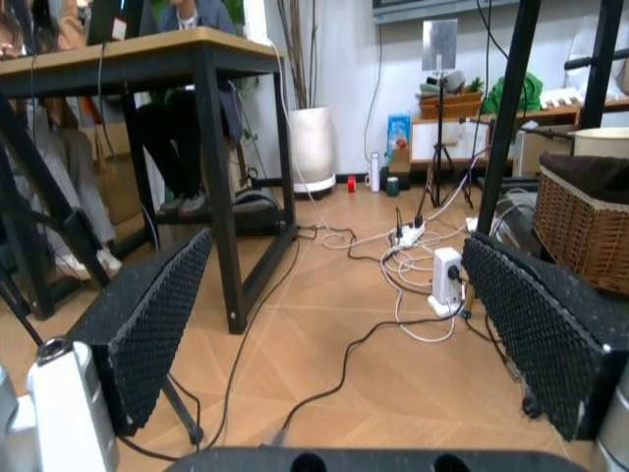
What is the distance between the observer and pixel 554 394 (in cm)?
7.8

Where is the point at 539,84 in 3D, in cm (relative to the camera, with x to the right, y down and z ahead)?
(146.6, -74.7, 204.1)

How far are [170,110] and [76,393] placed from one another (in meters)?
1.962

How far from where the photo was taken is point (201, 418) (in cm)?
82.9

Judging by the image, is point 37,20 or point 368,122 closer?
point 37,20

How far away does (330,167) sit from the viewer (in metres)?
2.379

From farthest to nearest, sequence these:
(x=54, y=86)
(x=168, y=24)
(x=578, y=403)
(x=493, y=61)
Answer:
(x=493, y=61) → (x=168, y=24) → (x=54, y=86) → (x=578, y=403)

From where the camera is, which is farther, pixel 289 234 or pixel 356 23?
pixel 356 23

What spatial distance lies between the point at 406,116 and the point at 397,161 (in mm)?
245

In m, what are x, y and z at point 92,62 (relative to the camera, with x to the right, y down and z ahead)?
(-0.672, -0.401, 0.960)

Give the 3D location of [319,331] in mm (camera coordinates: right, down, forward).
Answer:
(24, 239, 1075)

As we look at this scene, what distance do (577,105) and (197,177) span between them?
234.0cm

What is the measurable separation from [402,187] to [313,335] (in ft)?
4.993

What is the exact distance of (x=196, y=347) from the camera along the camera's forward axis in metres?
1.073

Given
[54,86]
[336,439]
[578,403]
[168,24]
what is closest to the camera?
[578,403]

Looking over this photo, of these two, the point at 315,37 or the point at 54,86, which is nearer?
the point at 54,86

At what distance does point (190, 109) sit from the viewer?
1767mm

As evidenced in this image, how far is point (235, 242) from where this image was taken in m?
1.063

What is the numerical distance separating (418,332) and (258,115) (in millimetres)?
2165

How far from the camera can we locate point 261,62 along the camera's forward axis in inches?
51.87

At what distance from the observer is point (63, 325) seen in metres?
1.238

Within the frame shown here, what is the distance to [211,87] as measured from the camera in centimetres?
92.0

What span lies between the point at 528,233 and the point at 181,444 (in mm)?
1314
